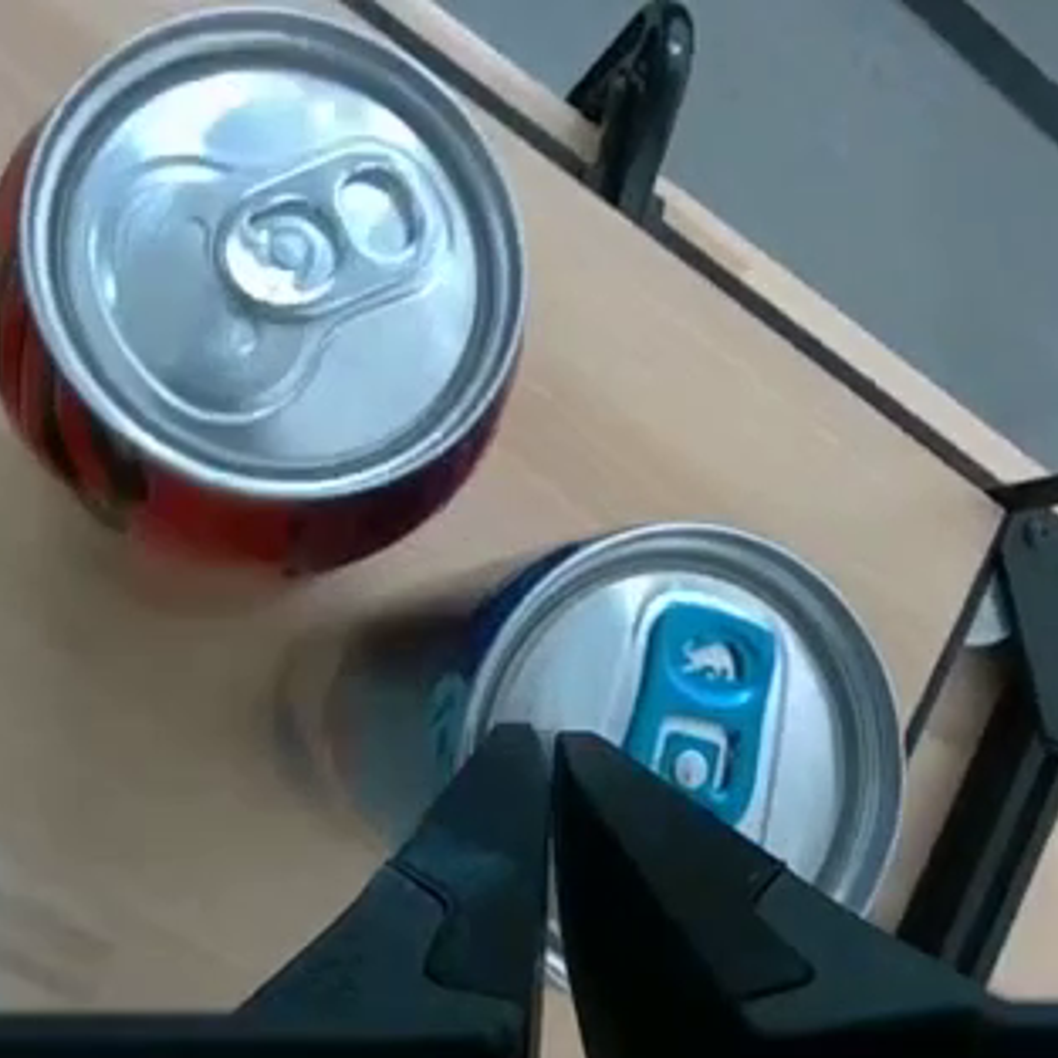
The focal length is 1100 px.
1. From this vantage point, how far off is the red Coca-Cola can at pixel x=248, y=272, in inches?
The red Coca-Cola can at pixel x=248, y=272 sits about 4.6 in away.
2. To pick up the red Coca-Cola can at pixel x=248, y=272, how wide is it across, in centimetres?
About 5.8 cm.
